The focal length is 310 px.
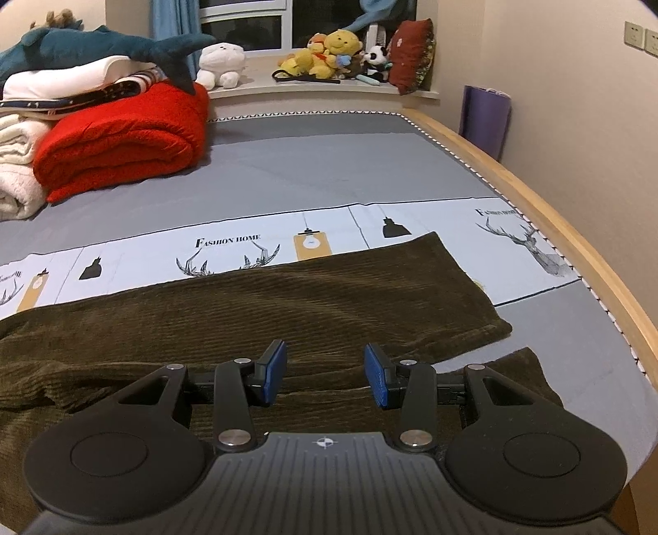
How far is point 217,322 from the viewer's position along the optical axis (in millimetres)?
403

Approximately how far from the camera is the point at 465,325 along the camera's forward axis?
399 millimetres

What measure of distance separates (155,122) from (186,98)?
0.199 meters

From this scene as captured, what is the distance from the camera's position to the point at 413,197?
0.669 metres

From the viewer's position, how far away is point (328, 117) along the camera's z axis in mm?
1160

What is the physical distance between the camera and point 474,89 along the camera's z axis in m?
0.961

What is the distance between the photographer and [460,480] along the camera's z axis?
0.141 feet

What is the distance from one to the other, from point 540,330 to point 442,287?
0.181 metres

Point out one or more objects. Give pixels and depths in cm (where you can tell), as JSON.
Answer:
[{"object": "pants", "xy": [288, 305], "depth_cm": 42.4}, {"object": "folded red blanket", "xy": [123, 144], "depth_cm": 64.1}, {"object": "bed sheet", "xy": [329, 173], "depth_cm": 75.3}, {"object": "plush shark", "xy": [103, 45]}]

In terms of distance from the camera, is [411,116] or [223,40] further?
[223,40]

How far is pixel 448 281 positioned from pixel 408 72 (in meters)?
1.101

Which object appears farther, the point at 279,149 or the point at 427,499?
the point at 279,149

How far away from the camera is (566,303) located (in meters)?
0.432

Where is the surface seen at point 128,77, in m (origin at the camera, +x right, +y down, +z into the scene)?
(-0.584, -0.588, 0.630)

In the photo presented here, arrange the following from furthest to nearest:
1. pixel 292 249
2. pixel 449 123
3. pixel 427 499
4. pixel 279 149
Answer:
pixel 449 123 > pixel 279 149 > pixel 292 249 > pixel 427 499

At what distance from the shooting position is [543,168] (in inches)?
35.50

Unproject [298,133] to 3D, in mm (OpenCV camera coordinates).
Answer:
(-97, -498, 998)

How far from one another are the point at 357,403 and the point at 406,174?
628 mm
